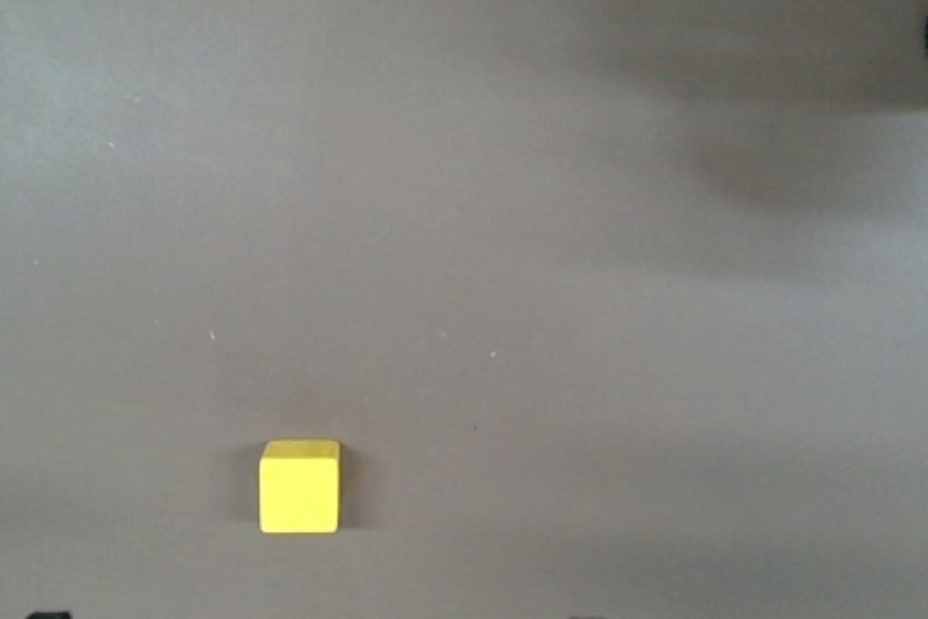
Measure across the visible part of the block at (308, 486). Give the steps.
Real span ~ 5.3 cm
Edges: (258, 486), (342, 486)
Span in the image = 342 - 258 = 84 px
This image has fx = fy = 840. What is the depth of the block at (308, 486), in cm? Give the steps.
Distance from the camera = focal length * real span / span in the image = 840 * 5.3 / 84 = 53.0 cm
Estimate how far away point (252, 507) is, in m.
0.585
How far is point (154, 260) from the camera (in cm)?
56.3
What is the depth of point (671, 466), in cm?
57.6
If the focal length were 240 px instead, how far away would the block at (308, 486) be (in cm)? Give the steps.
Distance from the camera = focal length * real span / span in the image = 240 * 5.3 / 84 = 15.1 cm
